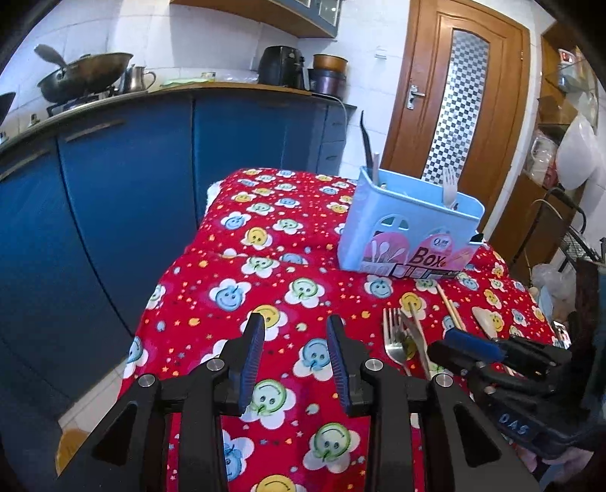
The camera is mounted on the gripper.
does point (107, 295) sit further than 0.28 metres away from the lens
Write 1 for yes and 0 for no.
1
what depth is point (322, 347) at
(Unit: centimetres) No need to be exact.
~18 centimetres
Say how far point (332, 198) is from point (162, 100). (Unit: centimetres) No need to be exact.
~49 centimetres
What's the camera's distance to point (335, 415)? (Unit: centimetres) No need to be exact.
~14 centimetres
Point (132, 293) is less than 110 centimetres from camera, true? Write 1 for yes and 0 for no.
1
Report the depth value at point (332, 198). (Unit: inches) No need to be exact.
~17 inches
